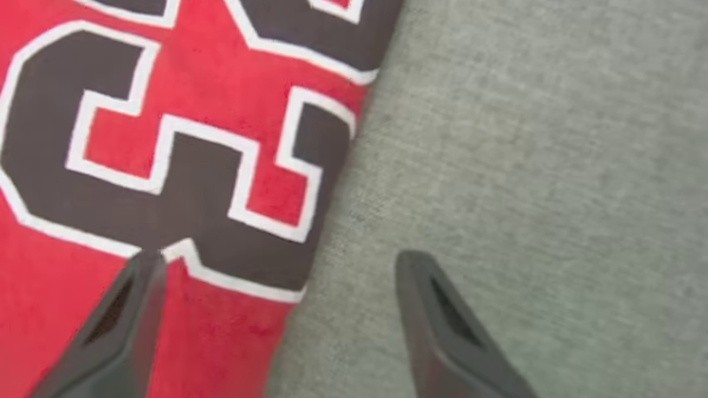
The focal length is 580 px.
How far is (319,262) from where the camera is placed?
142 mm

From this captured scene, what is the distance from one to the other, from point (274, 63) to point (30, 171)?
0.058 meters

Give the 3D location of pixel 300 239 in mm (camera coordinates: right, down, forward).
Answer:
(-12, 9, 124)

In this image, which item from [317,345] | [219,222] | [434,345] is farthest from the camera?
[317,345]

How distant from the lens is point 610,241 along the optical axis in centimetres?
14.1

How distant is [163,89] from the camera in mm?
119

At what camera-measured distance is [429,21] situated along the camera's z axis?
0.142 meters

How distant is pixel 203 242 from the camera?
12.1cm

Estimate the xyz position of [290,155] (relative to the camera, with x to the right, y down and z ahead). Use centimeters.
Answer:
(-1.4, -0.9, 12.2)

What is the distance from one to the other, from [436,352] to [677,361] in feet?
0.276

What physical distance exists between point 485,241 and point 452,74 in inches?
1.56

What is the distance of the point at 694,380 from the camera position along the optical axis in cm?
14.1

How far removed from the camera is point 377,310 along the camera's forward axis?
14.2 centimetres

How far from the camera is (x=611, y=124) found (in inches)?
5.56

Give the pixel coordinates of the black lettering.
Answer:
(202, 181)

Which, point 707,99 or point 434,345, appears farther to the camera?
point 707,99

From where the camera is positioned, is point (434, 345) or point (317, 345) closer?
point (434, 345)

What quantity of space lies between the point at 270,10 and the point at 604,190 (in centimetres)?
8.5
